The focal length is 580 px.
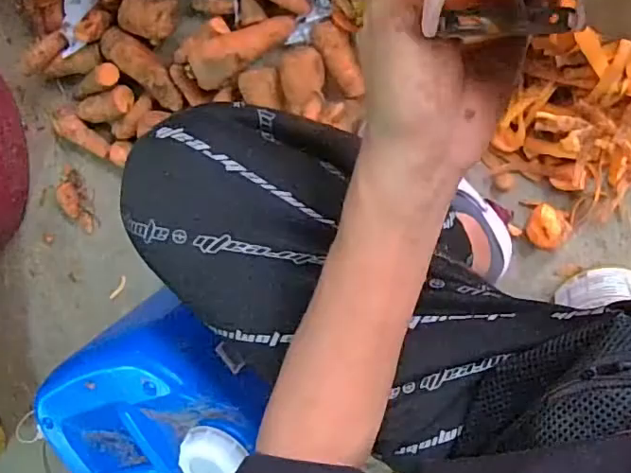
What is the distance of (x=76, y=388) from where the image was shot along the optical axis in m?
0.530

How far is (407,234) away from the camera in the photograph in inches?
10.46

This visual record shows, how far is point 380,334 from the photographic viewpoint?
29.4cm

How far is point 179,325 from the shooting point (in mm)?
502

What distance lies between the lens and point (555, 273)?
667 mm

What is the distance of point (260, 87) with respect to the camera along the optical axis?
27.00 inches

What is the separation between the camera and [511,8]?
0.688 ft

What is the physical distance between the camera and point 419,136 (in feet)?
0.764

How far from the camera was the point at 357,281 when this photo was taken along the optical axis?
0.273m
